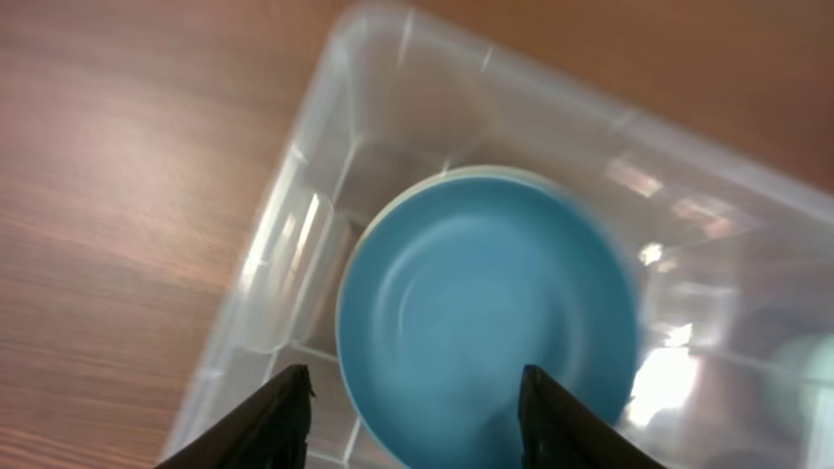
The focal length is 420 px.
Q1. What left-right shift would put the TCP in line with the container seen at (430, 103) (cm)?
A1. right: 0.8 cm

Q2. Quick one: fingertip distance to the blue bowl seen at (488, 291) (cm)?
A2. around 23.8 cm

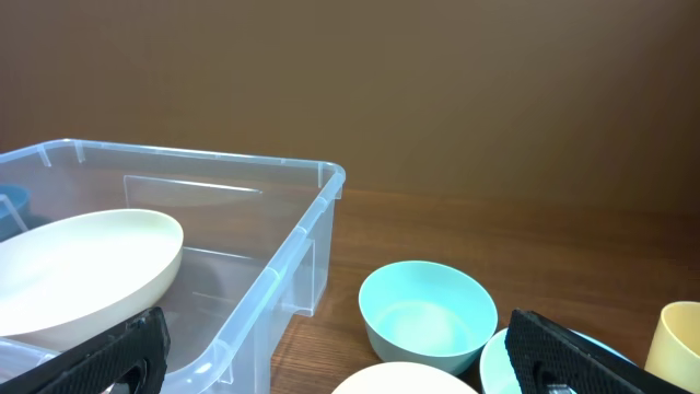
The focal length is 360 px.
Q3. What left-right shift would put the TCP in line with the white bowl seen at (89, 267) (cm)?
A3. left: 28.2 cm

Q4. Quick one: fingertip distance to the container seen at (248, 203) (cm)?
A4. around 33.4 cm

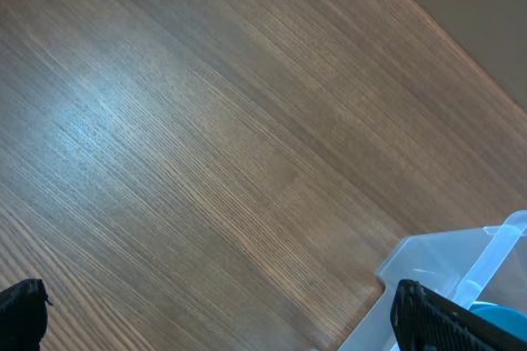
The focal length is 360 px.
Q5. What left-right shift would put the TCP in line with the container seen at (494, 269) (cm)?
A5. right: 19.6 cm

